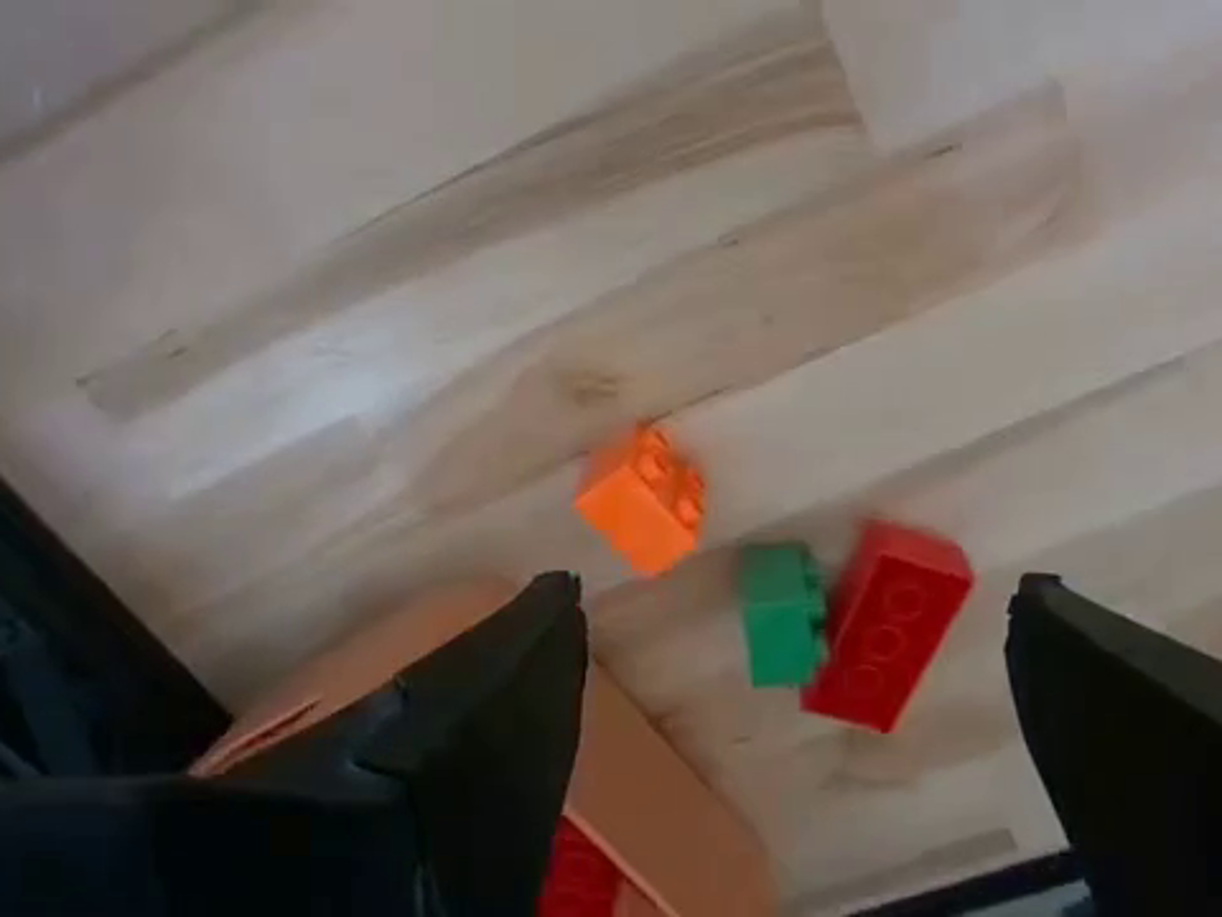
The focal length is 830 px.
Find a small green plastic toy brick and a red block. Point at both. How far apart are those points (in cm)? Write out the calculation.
Small green plastic toy brick: at (782, 589), depth ≈ 24.4 cm
Red block: at (902, 589), depth ≈ 24.4 cm
Offset in the image plane ≈ 3.6 cm
Depth offset = 24.4 - 24.4 = 0.0 cm
Straight-line distance = √(offset in the image plane² + depth offset²) = √(3.6² + 0.0²) = 3.6 cm
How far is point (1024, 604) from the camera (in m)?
0.10
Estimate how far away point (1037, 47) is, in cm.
20.1
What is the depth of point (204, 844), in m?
0.04
